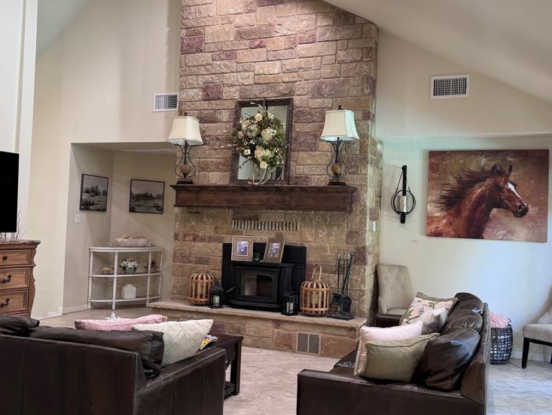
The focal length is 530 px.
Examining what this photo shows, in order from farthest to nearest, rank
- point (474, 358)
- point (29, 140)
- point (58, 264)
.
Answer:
point (58, 264)
point (29, 140)
point (474, 358)

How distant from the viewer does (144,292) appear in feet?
27.4

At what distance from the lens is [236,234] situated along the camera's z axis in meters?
6.25

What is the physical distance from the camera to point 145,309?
7876mm

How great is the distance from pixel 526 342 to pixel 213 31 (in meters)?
4.85

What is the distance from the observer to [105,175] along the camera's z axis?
26.4ft

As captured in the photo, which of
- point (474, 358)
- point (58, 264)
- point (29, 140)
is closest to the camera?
point (474, 358)

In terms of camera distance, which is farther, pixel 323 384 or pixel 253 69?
pixel 253 69

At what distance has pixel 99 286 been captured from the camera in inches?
309

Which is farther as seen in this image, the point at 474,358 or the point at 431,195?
the point at 431,195

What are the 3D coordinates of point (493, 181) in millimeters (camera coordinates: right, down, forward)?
(2396, -286, 5801)

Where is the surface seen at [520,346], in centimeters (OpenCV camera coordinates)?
(264, 150, 571)

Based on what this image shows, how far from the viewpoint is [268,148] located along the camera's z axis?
5.90 metres

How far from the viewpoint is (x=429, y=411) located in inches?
97.4

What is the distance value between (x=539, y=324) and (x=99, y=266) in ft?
19.1

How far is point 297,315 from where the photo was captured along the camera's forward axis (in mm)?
5726

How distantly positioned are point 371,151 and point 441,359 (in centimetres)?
359

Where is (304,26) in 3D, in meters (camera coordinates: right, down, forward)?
(0.32, -2.04, 5.98)

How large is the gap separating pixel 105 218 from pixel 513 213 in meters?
5.64

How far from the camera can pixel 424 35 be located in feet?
17.1

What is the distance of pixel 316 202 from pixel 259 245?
0.90 meters

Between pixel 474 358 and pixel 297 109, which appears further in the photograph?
pixel 297 109

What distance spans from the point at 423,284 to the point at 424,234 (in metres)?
0.58
